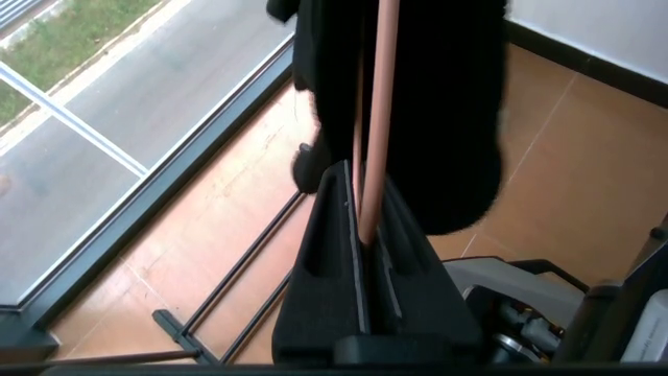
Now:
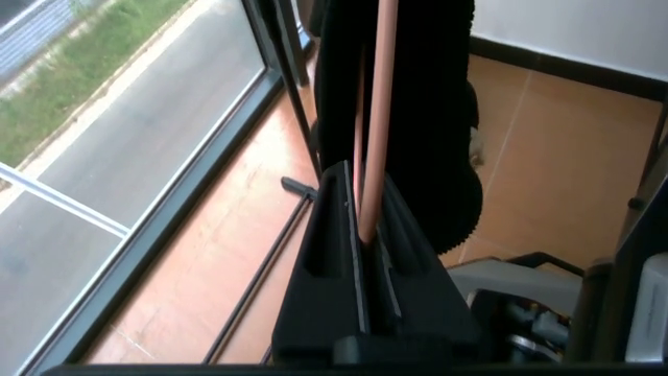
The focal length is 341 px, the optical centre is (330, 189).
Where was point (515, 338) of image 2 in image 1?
[501, 337]
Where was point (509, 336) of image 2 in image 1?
[497, 335]
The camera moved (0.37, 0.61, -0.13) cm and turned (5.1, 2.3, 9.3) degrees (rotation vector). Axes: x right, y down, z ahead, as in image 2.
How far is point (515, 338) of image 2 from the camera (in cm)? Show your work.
Same point in image 1: (501, 337)
Lens distortion: small
Without the rotation = (501, 337) rotated by (-5.1, -2.3, -9.3) degrees = (515, 341)
Parallax in y = 341 - 338 = 3 px, too small to triangulate
Depth by eye ≈ 85.6 cm
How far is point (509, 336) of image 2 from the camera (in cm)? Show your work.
Same point in image 1: (497, 335)
Lens distortion: small
Without the rotation = (497, 335) rotated by (-5.1, -2.3, -9.3) degrees = (511, 340)
Parallax in y = 340 - 336 = 4 px, too small to triangulate
Depth by eye ≈ 86.6 cm
